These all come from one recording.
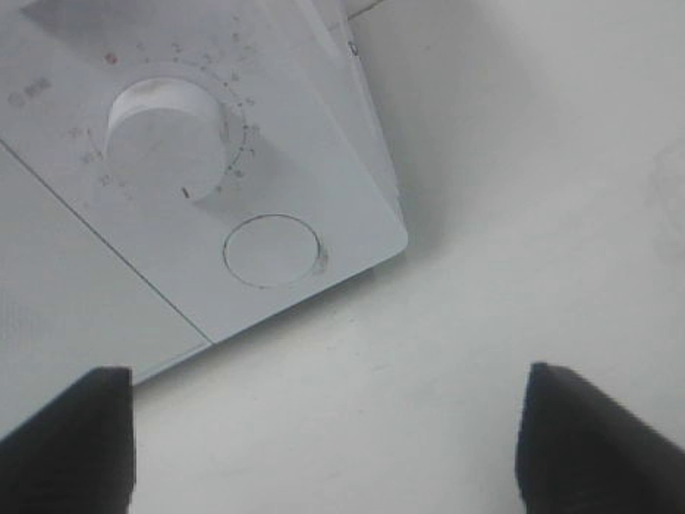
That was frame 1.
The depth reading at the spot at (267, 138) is 0.238 metres.
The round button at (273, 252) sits 0.269 metres from the camera.
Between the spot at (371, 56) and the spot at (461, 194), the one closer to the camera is the spot at (461, 194).
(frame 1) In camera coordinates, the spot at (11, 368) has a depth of 0.295 metres.
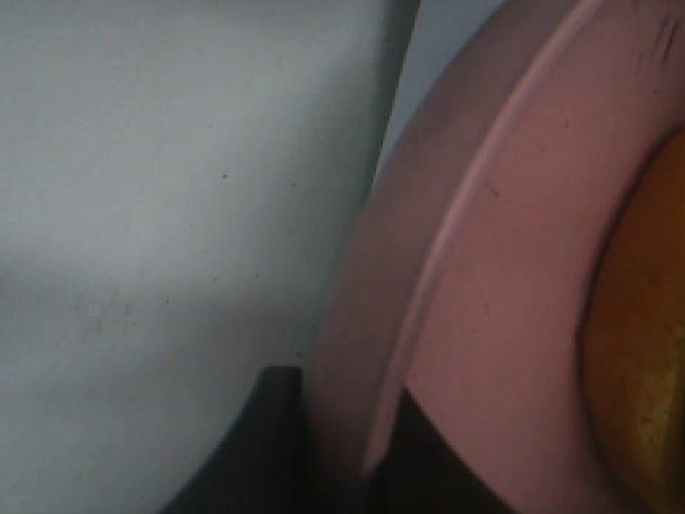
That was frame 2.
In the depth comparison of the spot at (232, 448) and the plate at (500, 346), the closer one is the spot at (232, 448).
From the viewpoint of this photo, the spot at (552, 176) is 0.148 metres away.
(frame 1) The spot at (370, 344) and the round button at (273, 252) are 0.052 metres apart.
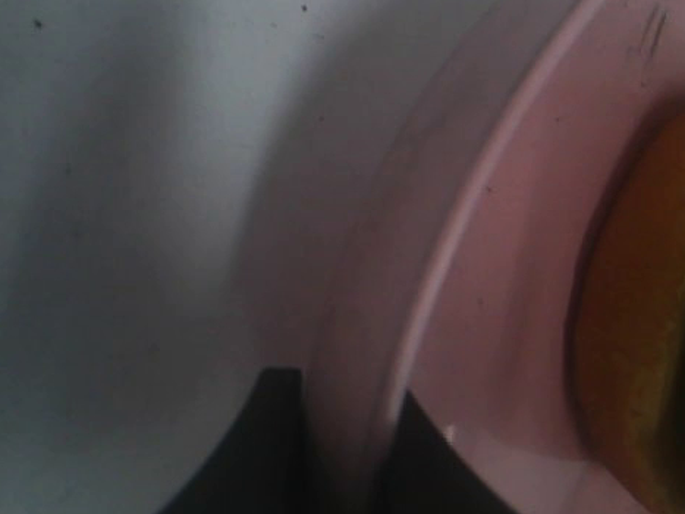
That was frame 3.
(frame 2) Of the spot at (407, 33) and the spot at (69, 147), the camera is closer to the spot at (69, 147).
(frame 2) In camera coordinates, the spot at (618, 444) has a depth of 0.156 metres.
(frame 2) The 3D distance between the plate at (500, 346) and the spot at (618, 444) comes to 0.034 metres.
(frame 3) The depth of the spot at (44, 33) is 0.121 metres.
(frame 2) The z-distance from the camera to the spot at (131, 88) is 0.177 metres.
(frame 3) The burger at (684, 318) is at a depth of 0.136 metres.
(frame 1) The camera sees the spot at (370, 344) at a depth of 0.282 metres.
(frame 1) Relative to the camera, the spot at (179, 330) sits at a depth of 0.291 metres.
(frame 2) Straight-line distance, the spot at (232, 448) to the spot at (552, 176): 0.089 metres.
